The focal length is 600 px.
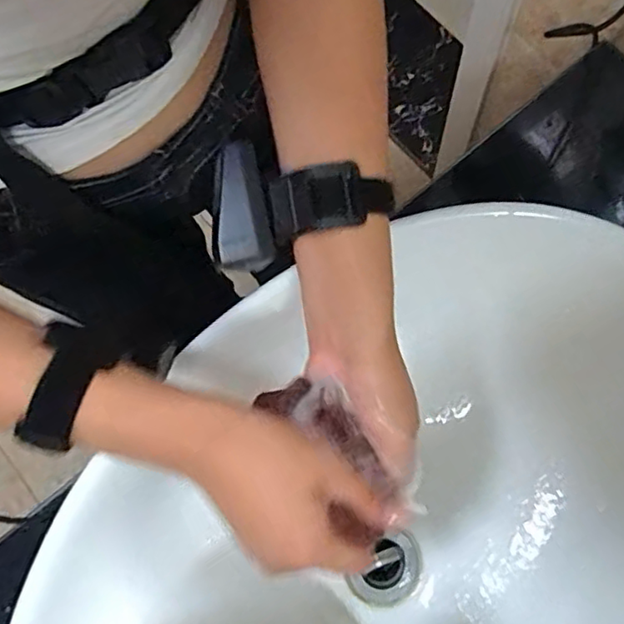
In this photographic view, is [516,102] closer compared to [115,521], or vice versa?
[115,521]

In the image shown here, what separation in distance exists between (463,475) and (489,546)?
6.0 cm

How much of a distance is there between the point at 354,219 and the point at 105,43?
159 mm

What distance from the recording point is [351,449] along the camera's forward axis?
13.33 inches

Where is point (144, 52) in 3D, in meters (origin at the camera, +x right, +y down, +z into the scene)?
(-0.090, -0.145, 0.339)

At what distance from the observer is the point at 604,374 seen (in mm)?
455

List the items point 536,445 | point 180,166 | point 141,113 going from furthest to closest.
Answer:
point 536,445
point 180,166
point 141,113

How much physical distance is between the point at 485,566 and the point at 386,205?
1.093ft

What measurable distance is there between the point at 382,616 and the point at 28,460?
3.068 ft

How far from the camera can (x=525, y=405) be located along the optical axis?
0.500 m

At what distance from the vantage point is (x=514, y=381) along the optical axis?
1.660 feet

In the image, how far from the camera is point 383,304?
341mm

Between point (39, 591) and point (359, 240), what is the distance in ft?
1.026

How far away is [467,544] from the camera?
51.6 centimetres

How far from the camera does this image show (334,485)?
12.95 inches

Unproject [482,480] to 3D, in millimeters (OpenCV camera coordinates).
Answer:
(152, 145, 523)

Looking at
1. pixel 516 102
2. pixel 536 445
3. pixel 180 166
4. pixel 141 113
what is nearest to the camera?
pixel 141 113

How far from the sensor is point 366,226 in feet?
1.079

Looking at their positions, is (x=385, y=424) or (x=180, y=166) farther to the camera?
(x=180, y=166)

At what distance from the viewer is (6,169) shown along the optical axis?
365 millimetres

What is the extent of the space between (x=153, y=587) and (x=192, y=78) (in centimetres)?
34.3

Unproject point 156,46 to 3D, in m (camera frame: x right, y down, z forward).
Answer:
(-0.085, -0.151, 0.344)
